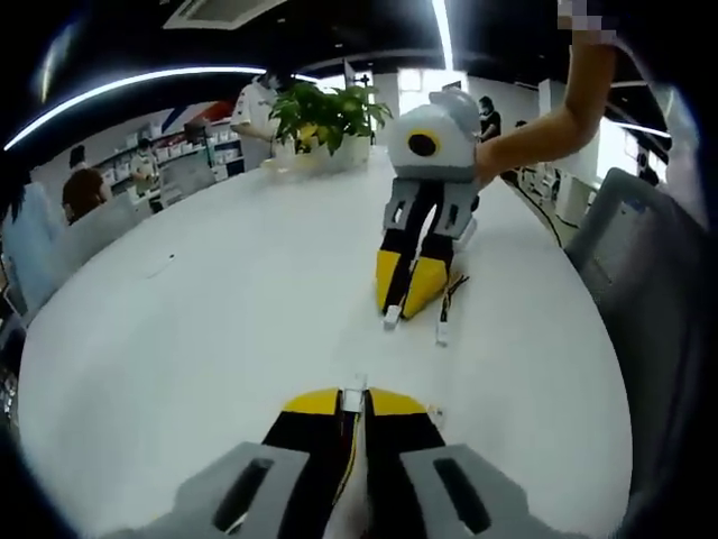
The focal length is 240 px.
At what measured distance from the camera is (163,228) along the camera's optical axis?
45.9cm

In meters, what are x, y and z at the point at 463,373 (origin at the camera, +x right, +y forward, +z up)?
(0.068, 0.133, -0.061)

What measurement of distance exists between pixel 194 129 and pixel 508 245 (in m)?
4.895

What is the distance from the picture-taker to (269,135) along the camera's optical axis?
1021 mm

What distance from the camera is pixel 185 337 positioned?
0.545ft

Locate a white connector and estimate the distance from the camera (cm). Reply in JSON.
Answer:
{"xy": [353, 395], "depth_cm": 11.7}

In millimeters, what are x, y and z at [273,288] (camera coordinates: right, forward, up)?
(-82, 220, -9)

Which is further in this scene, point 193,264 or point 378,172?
point 378,172

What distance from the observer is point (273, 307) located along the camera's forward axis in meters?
0.197

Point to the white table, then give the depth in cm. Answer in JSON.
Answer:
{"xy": [191, 337], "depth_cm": 16.6}

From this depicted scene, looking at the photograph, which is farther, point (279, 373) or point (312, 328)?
point (312, 328)

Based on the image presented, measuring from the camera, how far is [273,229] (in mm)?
344

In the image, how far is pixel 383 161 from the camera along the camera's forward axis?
0.896 meters

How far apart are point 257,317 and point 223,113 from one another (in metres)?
5.813

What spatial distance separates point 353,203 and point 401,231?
0.809ft

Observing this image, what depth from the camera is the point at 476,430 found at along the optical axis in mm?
100

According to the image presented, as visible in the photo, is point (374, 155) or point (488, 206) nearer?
point (488, 206)

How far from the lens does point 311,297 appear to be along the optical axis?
0.207 m

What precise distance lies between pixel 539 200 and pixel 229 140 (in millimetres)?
6062
